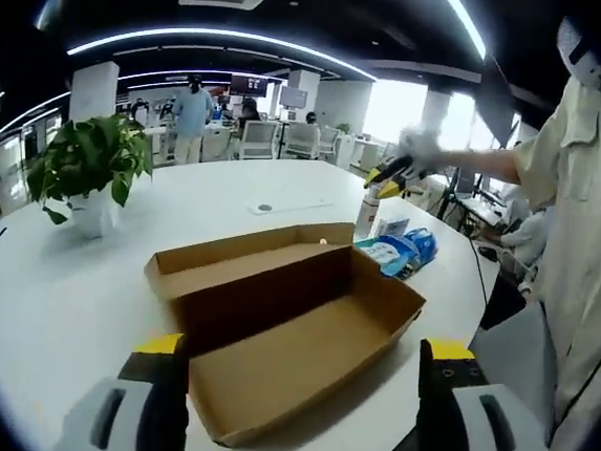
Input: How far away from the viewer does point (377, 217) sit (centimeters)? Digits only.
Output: 70.6
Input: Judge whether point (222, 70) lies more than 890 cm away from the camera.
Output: No
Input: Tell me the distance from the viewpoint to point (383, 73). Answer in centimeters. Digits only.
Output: 404.6
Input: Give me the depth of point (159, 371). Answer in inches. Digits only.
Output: 2.3
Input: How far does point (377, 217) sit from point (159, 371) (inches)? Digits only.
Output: 28.4
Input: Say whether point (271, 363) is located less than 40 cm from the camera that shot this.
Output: Yes
